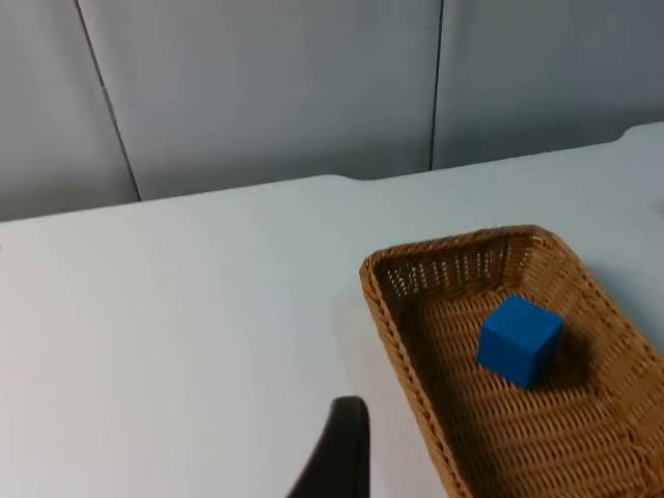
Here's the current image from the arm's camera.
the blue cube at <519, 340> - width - 74 millimeters.
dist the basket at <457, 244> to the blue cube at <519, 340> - 132 millimeters.
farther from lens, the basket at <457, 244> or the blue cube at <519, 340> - The basket.
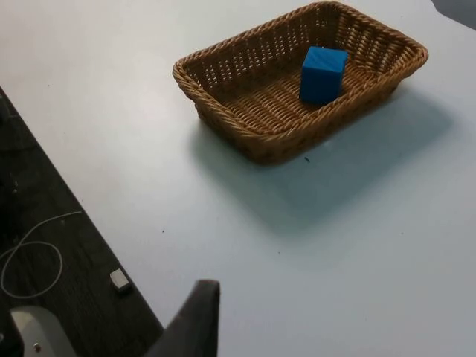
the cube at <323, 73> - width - 52 millimeters.
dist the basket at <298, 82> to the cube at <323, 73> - 75 millimeters.
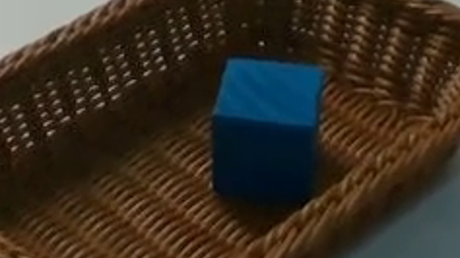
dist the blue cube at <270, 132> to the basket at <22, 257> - 149 millimeters.
